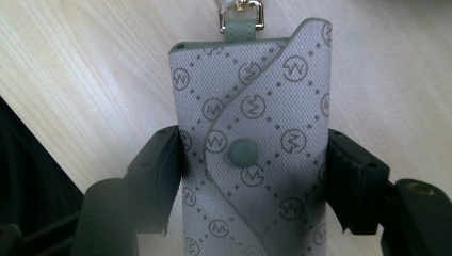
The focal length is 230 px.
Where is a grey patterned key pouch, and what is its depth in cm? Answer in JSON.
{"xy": [252, 84], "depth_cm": 8.1}
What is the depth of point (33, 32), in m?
0.123
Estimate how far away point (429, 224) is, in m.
0.051
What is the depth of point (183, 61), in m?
0.080
